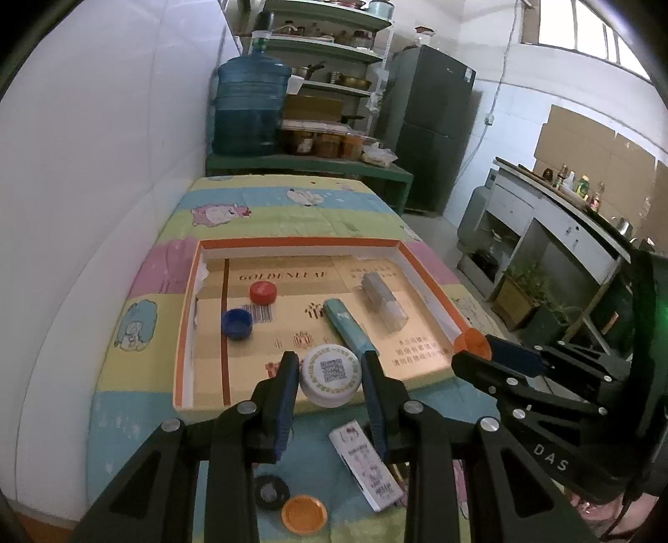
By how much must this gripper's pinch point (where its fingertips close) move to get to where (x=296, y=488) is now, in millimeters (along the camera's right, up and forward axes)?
(-25, -108, 15)

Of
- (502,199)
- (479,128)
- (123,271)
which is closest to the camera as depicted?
(123,271)

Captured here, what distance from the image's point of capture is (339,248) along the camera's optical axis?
373 millimetres

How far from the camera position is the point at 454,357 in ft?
0.501

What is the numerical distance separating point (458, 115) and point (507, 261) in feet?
4.407

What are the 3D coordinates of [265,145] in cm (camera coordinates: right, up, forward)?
(-23.4, 52.2, 78.6)

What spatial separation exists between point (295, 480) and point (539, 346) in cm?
20.2

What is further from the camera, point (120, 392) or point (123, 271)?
point (123, 271)

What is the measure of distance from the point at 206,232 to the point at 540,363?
456 millimetres

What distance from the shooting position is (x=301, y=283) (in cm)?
31.7

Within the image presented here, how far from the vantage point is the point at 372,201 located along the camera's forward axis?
0.620 meters

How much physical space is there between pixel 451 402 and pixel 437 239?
1.818 m

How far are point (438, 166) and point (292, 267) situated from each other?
212.7cm

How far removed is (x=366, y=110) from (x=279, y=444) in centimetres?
219.2

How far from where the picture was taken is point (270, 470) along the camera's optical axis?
15.2 cm

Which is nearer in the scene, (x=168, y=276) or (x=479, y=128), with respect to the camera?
(x=168, y=276)

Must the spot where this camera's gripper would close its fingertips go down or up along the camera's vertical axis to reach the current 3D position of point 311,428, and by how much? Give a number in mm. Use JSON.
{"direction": "down", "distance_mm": 75}

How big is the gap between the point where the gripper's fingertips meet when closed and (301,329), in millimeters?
132

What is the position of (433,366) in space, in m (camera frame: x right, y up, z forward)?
(0.112, -0.081, 0.255)

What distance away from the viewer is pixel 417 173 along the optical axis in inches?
74.95

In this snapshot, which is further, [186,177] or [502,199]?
[502,199]

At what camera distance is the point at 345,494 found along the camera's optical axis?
0.147 m

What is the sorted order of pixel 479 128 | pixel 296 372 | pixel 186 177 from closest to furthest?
1. pixel 296 372
2. pixel 186 177
3. pixel 479 128

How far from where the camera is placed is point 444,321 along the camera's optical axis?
30.1cm

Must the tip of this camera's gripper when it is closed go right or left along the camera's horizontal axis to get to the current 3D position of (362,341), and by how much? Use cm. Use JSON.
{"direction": "right", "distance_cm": 3.1}

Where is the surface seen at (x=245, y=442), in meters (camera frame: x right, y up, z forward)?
(-0.025, -0.043, 0.062)

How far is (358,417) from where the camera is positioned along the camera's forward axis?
0.655 feet
